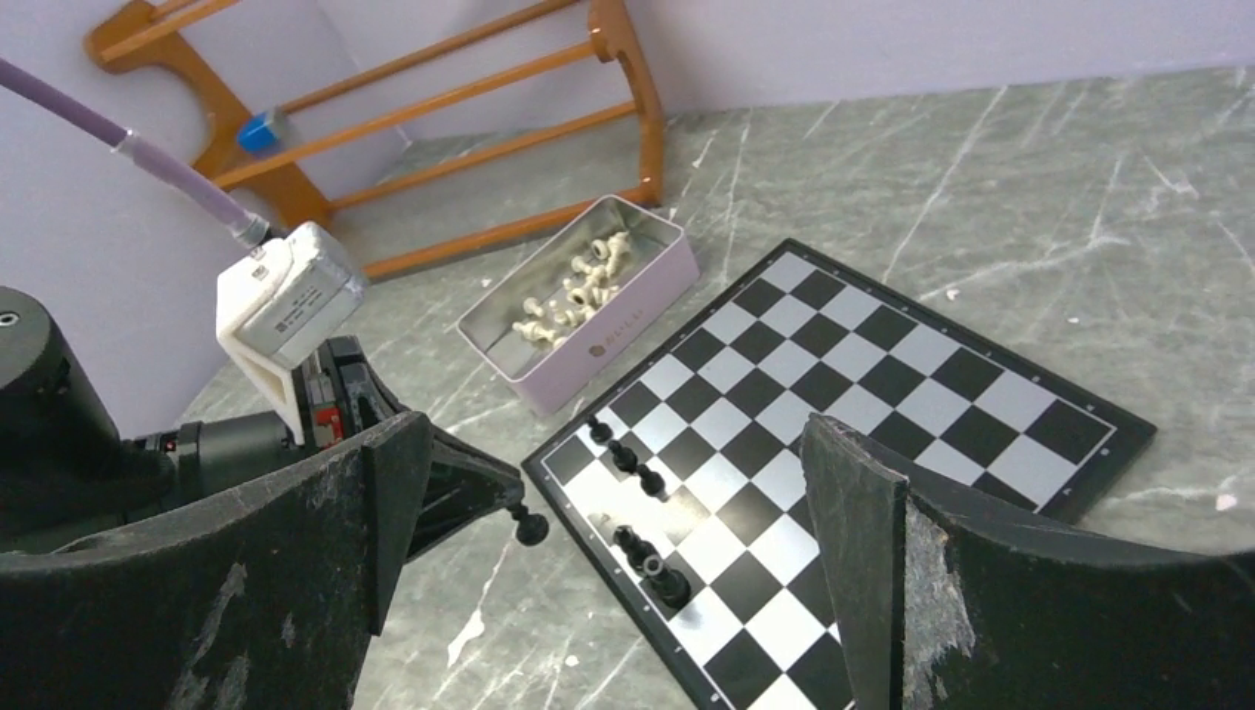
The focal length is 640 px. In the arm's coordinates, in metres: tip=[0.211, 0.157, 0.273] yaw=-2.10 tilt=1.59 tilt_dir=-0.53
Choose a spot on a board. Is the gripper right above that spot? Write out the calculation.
Board: pixel (808, 340)
Spot straight below the gripper: (795, 692)
Offset right in the picture ≈ 0.045 m
Offset up in the picture ≈ 0.224 m
Picture right, in the arm's axes = (cos(yaw), sin(yaw)) = (cos(-2.10), sin(-2.10)) = (-0.505, -0.863)
Picture up, in the arm's axes = (-sin(yaw), cos(yaw)) = (0.863, -0.505)
Move = offset right × picture right + offset up × picture up = 0.045 × (-0.505, -0.863) + 0.224 × (0.863, -0.505) = (0.171, -0.152) m
Target = tip + move = (0.211, 0.157) + (0.171, -0.152) = (0.382, 0.005) m
Distance to move = √(0.171² + (-0.152)²) = 0.229 m
Lined up (within 0.02 m)? 0.229 ≥ 0.02, so no
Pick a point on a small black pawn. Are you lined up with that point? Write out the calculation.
Small black pawn: pixel (533, 524)
Spot straight below the gripper: (795, 692)
Offset right in the picture ≈ -0.122 m
Offset up in the picture ≈ 0.080 m
Picture right, in the arm's axes = (cos(yaw), sin(yaw)) = (cos(-2.10), sin(-2.10)) = (-0.505, -0.863)
Picture up, in the arm's axes = (-sin(yaw), cos(yaw)) = (0.863, -0.505)
Move = offset right × picture right + offset up × picture up = -0.122 × (-0.505, -0.863) + 0.080 × (0.863, -0.505) = (0.131, 0.065) m
Target = tip + move = (0.211, 0.157) + (0.131, 0.065) = (0.342, 0.222) m
Distance to move = √(0.131² + 0.065²) = 0.146 m
Lined up (within 0.02 m)? 0.146 ≥ 0.02, so no
